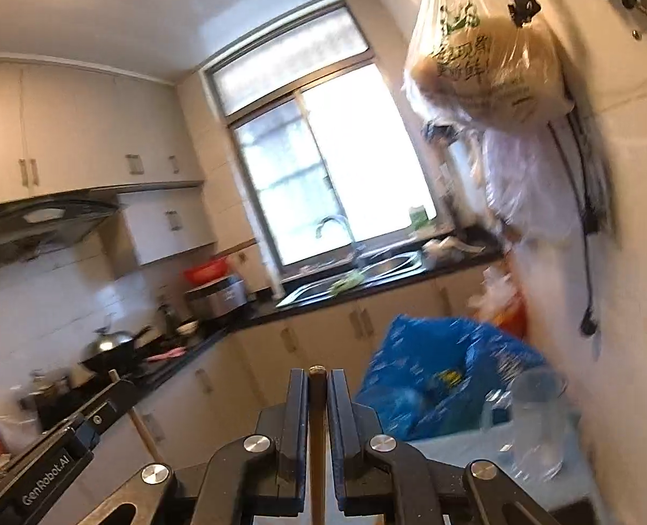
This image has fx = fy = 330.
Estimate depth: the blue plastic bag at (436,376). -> 30 in
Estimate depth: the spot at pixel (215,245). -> 88 in
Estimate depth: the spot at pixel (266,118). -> 83 in
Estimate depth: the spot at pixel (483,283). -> 51 in
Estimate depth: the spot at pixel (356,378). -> 61 in
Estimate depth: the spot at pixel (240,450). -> 3 in
